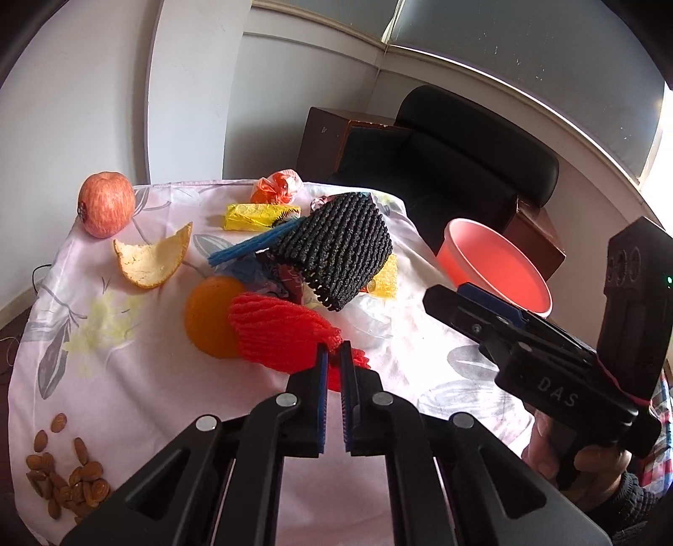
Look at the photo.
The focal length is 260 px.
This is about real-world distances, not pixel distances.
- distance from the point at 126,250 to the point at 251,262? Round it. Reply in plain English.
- The direct distance between the point at 126,250 and the point at 251,262 works out to 0.13 meters.
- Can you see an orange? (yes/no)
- Yes.
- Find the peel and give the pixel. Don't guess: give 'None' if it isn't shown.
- 152,261
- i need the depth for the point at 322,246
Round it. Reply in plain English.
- Relative to the camera, the point at 322,246 sits at a depth of 0.17 meters.
